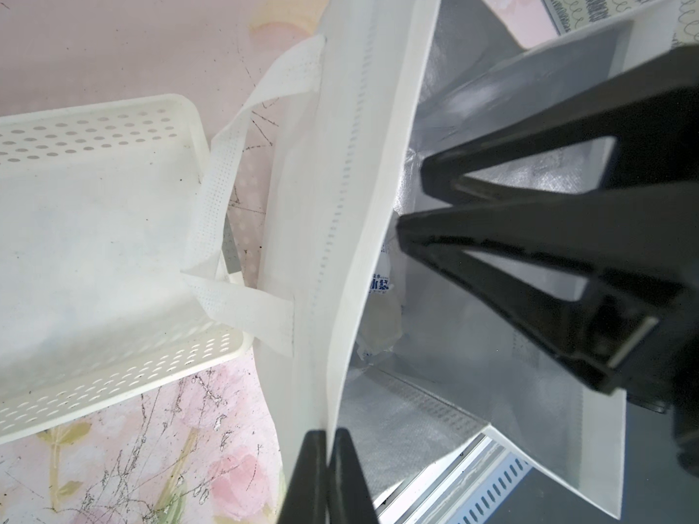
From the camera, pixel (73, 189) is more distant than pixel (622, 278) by 220 millimetres.
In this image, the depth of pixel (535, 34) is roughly 488 millimetres.
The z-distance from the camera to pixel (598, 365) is 104 millimetres.
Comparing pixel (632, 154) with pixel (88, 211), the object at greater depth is pixel (88, 211).
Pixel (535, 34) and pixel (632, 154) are 499 millimetres apart.
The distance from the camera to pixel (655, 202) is 76 millimetres.
